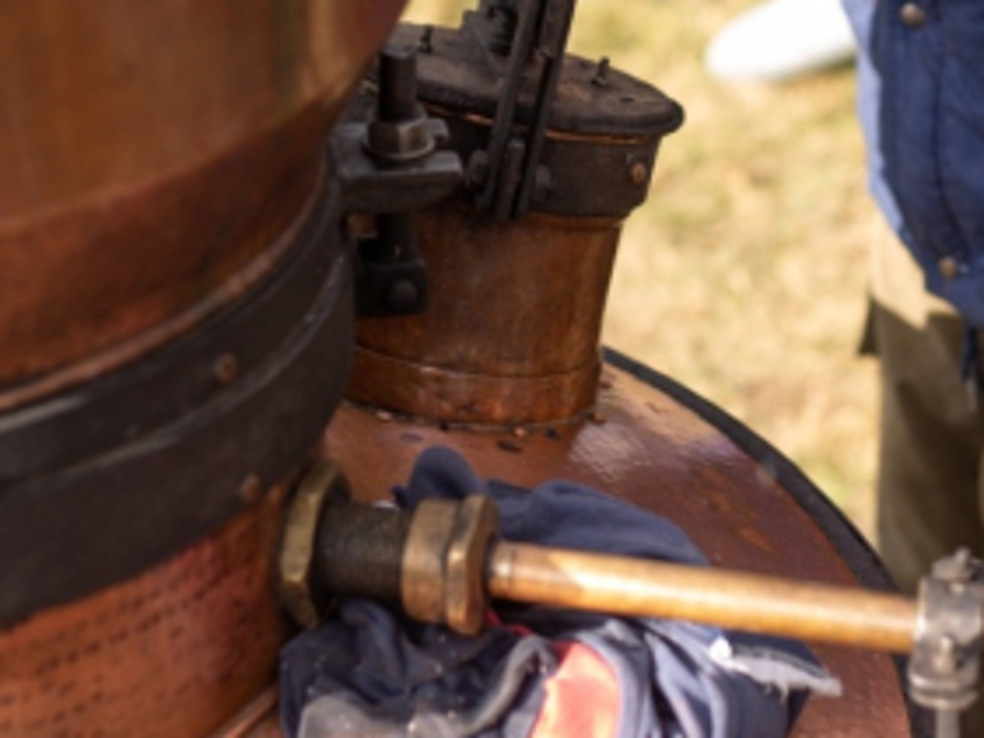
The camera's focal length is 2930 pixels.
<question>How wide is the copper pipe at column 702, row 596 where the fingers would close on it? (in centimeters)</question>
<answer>The copper pipe at column 702, row 596: about 2.3 cm.</answer>
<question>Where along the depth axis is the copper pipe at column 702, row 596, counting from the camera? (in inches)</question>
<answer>51.1 in, roughly.</answer>
